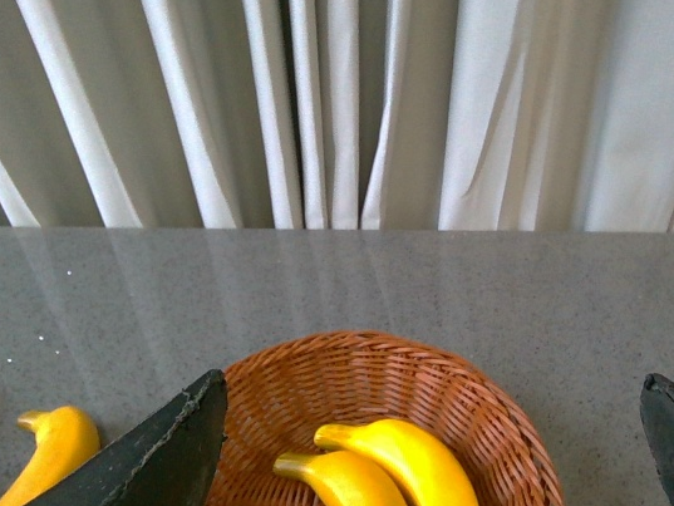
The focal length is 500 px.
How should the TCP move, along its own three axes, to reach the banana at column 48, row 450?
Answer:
0.235 meters to the left, then 0.193 meters down, then 0.147 meters forward
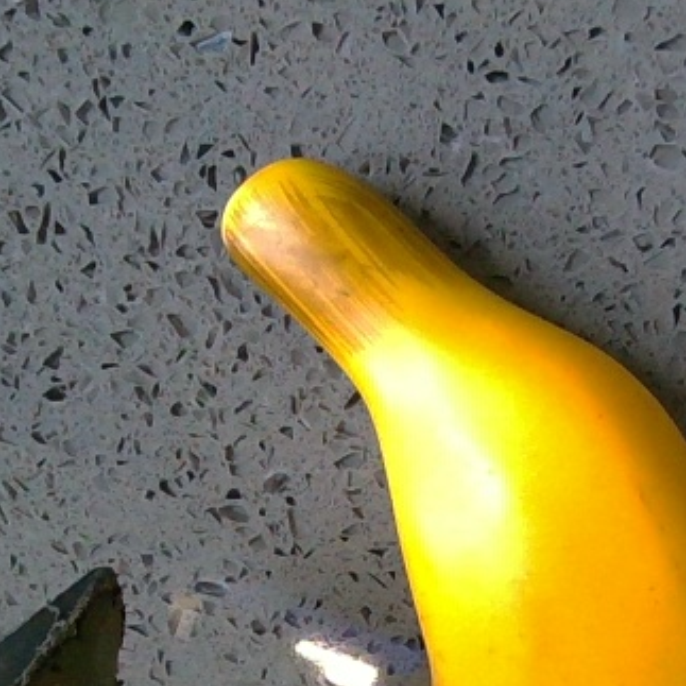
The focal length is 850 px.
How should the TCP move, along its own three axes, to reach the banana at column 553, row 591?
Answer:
0.007 meters to the right, then 0.012 meters up, then 0.012 meters back
